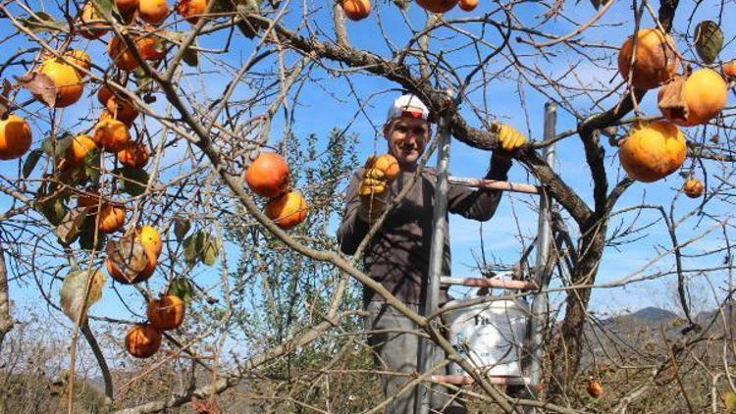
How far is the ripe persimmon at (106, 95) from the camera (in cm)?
152.5
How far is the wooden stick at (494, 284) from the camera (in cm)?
265.6
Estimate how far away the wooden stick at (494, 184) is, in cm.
279.7
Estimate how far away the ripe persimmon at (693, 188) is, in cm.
306.4
